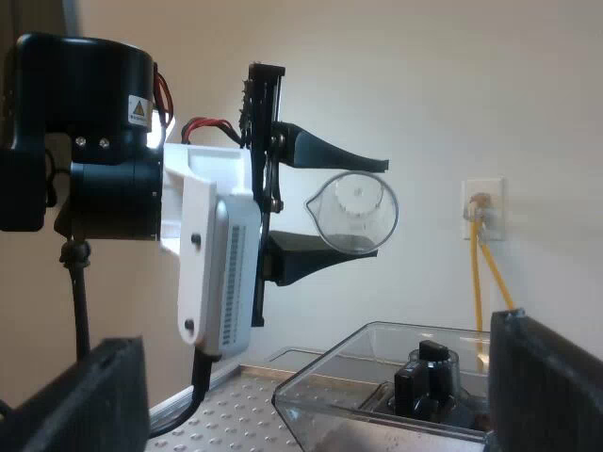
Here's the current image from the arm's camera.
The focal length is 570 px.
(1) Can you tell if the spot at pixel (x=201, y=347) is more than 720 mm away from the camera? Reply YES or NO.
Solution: NO
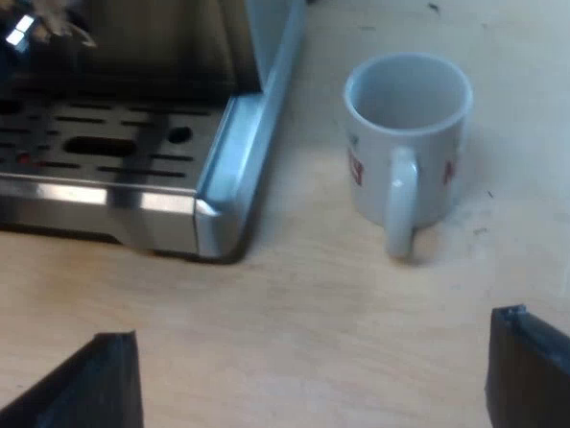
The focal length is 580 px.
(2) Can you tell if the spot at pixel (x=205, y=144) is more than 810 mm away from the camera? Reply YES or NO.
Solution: NO
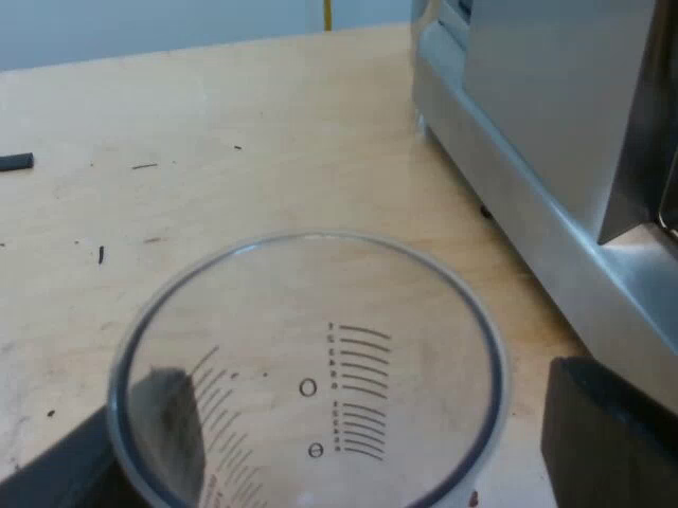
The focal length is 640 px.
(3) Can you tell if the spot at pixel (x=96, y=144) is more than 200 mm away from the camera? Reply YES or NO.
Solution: YES
